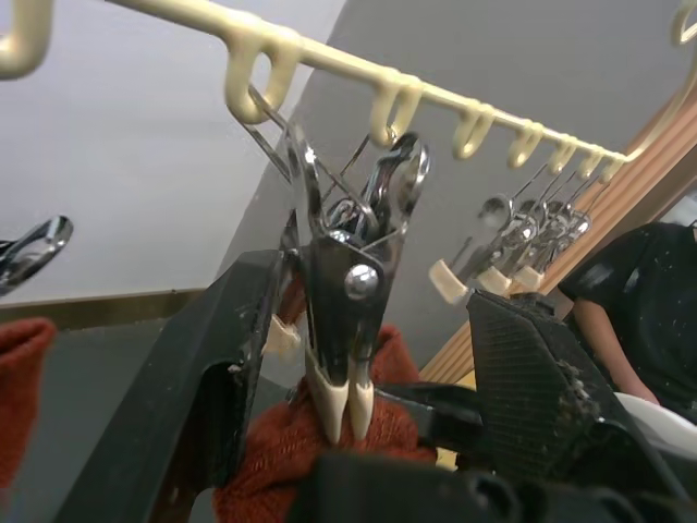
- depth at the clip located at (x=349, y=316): 8.4 cm.
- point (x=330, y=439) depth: 9.2 cm.
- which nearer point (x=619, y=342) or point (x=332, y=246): Point (x=332, y=246).
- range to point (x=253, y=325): 7.0 cm.
